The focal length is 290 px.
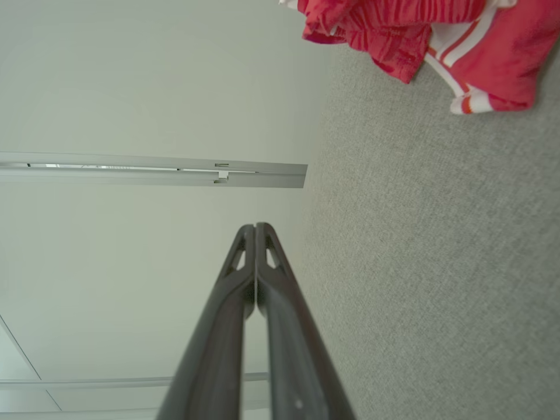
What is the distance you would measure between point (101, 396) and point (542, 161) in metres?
1.695

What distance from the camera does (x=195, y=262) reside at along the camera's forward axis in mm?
905

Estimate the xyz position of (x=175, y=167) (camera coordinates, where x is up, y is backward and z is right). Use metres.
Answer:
(0.109, -0.717, -0.267)

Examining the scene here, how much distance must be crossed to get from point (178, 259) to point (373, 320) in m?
0.765

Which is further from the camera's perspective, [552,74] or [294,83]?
[294,83]

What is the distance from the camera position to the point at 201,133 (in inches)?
26.70

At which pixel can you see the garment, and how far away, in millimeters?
(433, 40), 177 millimeters

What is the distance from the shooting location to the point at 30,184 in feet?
2.213

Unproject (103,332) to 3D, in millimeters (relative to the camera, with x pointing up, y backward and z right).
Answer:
(-475, -1037, -678)

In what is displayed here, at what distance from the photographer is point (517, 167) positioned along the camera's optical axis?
13.4cm

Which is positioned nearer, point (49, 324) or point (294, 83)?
point (294, 83)

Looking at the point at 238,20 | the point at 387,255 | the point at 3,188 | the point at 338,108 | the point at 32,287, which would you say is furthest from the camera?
the point at 32,287

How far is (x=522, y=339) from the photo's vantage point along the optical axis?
13.2 centimetres

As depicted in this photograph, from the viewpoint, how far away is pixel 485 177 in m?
0.149

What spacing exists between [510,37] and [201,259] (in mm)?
880

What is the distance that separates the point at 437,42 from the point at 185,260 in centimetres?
86.0

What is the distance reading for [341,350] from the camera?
0.950 feet

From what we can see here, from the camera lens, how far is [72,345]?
1.062 metres
